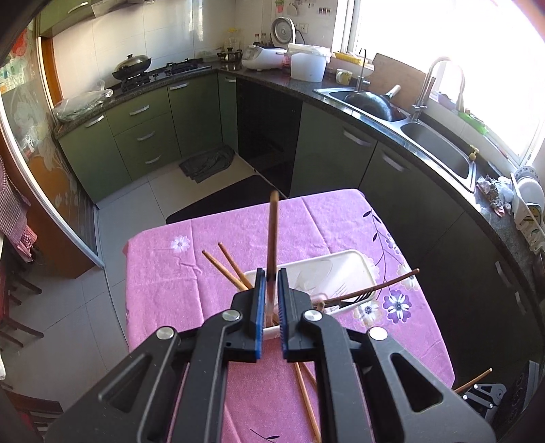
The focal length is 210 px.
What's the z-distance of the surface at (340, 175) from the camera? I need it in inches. Roughly 35.4 in
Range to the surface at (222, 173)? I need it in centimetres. Roughly 163.3 cm
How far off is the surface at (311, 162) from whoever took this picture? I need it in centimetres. Roughly 101.5 cm
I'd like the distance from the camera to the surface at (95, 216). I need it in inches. Roughly 50.2 in
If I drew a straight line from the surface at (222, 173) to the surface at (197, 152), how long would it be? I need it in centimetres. Roughly 33.8 cm
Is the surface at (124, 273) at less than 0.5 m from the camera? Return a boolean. False
